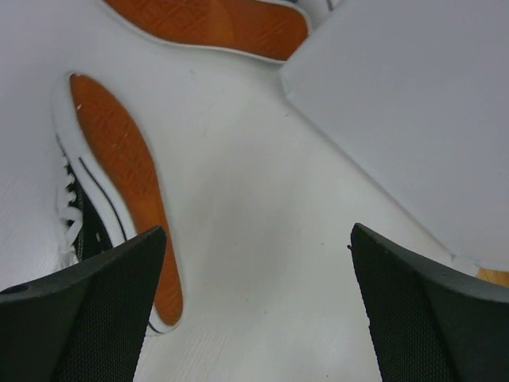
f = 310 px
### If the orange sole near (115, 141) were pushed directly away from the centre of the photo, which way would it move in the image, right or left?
left

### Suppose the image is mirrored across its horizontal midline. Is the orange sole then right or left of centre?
left

